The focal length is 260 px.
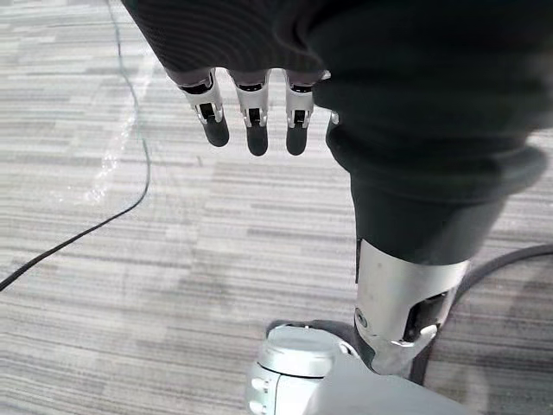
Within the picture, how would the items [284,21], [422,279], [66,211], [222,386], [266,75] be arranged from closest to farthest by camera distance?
[284,21] < [422,279] < [266,75] < [222,386] < [66,211]

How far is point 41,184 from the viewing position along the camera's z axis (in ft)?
2.479

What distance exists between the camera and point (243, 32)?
7.0cm

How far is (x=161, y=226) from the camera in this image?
26.75 inches

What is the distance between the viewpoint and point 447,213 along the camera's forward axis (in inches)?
2.60

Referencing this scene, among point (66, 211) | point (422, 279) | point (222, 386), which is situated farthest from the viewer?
point (66, 211)

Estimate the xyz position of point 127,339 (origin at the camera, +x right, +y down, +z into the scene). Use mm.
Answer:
(-365, 290, 611)

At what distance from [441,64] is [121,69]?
111.1cm

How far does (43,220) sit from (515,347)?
1192 mm

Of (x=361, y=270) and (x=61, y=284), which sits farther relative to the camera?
(x=61, y=284)

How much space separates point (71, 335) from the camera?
62.8cm

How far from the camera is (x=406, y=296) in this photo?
8.7 centimetres

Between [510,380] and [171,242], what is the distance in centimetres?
80.4

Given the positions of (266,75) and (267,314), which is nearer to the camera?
(266,75)

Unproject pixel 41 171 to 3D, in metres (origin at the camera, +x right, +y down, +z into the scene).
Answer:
(-0.719, -0.131, 0.771)

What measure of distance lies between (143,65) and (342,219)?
0.838 meters

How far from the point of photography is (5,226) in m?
0.727

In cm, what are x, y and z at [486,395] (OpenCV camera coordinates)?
(40.7, 36.0, 51.6)

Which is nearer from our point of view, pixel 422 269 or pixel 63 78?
pixel 422 269

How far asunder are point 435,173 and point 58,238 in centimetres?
90.6

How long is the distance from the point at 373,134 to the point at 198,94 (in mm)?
99

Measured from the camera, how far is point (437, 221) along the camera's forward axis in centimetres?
6.8

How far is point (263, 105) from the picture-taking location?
0.164 metres
